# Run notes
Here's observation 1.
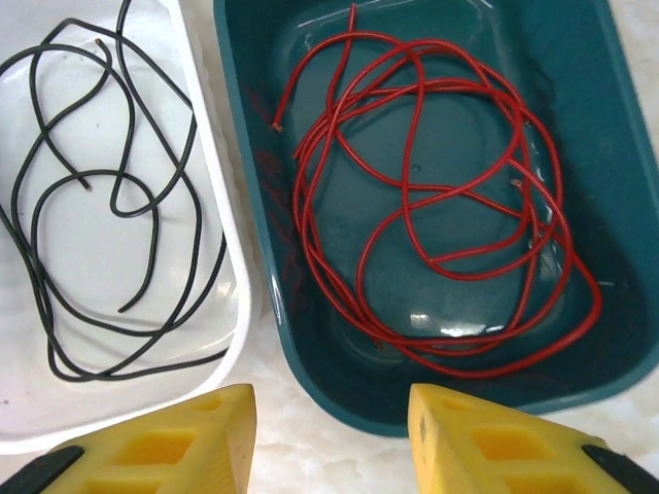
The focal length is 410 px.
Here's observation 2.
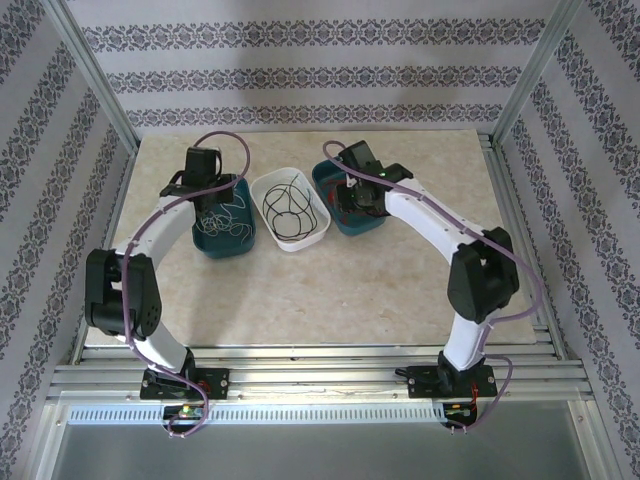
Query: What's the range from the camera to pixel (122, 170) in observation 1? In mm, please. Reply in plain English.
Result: The depth is 247 millimetres.
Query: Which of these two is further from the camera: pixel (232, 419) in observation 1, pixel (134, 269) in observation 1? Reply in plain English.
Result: Pixel (134, 269) in observation 1, I'd say.
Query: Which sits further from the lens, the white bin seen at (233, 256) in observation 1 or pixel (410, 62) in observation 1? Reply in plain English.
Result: Pixel (410, 62) in observation 1, I'd say.
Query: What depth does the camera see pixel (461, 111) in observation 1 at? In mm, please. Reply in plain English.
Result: It's about 231 millimetres away.
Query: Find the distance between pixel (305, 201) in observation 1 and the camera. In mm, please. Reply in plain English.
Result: Looks like 218 millimetres.
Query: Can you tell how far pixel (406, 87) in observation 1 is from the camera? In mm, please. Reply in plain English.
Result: 226 millimetres or so.
